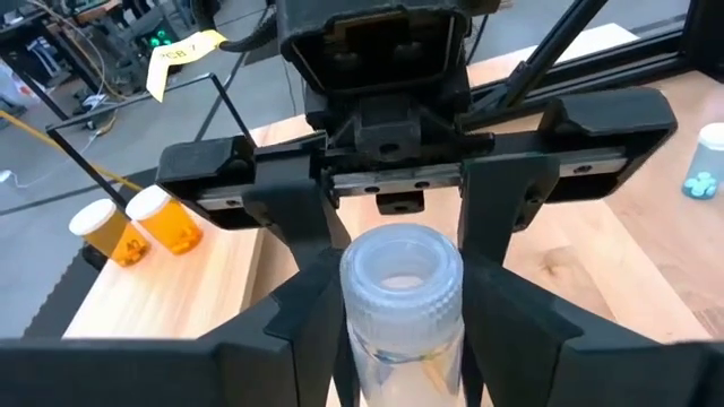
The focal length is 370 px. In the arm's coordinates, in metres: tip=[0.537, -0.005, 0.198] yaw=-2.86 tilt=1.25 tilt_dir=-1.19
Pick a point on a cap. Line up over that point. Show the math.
Cap: at (398, 344)
Where the gripper would land: (398, 271)
Offset right in the picture ≈ -0.003 m
Offset up in the picture ≈ -0.023 m
Picture right, in the arm's axes = (cos(yaw), sin(yaw)) = (cos(-2.86), sin(-2.86)) = (-0.961, -0.278)
Picture up, in the arm's axes = (-sin(yaw), cos(yaw)) = (0.278, -0.961)
Move = offset right × picture right + offset up × picture up = -0.003 × (-0.961, -0.278) + (-0.023) × (0.278, -0.961) = (-0.004, 0.023) m
Goal = tip + move = (0.537, -0.005) + (-0.004, 0.023) = (0.533, 0.018) m
Distance to move = √((-0.004)² + 0.023²) = 0.023 m
Already lined up (within 0.02 m)? 0.023 ≥ 0.02, so no
